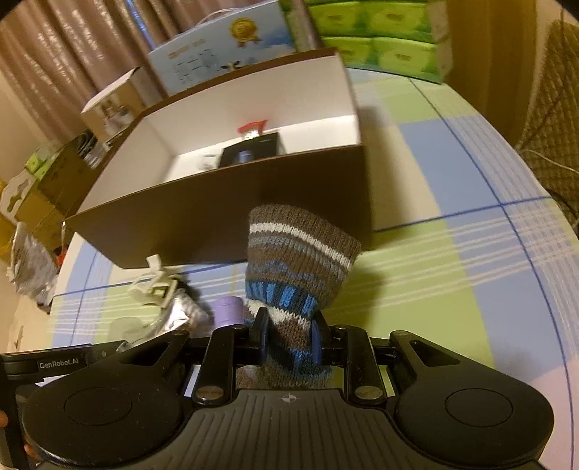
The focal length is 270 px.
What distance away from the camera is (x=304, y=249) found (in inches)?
5.30

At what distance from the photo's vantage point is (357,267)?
24.0 centimetres

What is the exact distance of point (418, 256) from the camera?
22.6 centimetres

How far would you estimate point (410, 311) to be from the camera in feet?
0.663

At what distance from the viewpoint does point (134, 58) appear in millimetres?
947

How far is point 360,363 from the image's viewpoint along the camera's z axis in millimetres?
71

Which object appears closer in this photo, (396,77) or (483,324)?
(483,324)

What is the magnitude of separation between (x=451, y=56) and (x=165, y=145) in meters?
0.578

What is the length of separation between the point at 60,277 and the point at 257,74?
514 mm

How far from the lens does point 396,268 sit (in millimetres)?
227

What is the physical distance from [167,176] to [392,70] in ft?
1.543

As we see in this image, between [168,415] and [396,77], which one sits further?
[396,77]

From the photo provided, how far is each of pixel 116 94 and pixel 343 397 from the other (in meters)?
0.572

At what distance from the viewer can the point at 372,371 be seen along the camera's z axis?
67mm

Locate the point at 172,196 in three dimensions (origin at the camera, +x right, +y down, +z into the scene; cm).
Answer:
(-9.4, -4.3, 20.0)

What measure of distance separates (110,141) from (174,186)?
16.59 inches

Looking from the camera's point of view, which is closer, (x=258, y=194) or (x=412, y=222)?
(x=258, y=194)

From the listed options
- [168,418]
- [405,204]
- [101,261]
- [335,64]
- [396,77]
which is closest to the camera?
[168,418]

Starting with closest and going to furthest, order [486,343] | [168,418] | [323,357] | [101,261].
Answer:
[168,418]
[323,357]
[486,343]
[101,261]

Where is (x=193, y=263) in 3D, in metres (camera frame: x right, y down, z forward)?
(-0.110, 0.015, 0.298)

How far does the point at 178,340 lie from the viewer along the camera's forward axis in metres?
0.084

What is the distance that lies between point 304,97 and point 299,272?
0.321m

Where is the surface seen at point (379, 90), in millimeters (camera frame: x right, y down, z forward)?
(158, -280, 397)
